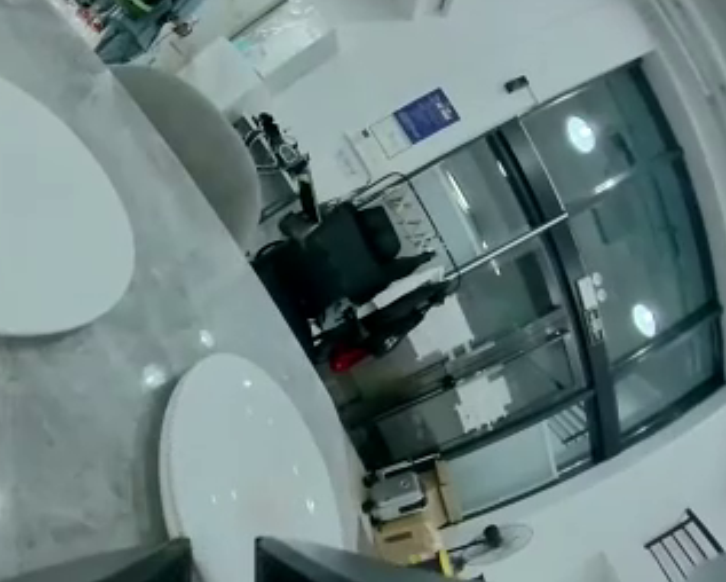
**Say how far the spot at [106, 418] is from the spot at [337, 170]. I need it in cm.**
289.9 centimeters

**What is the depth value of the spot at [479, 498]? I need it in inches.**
138.6 inches

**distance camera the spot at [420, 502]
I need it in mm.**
2700 millimeters

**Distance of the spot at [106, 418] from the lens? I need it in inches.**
3.4 inches

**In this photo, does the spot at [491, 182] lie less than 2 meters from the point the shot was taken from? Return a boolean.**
false

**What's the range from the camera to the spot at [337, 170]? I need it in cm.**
281.1 centimeters

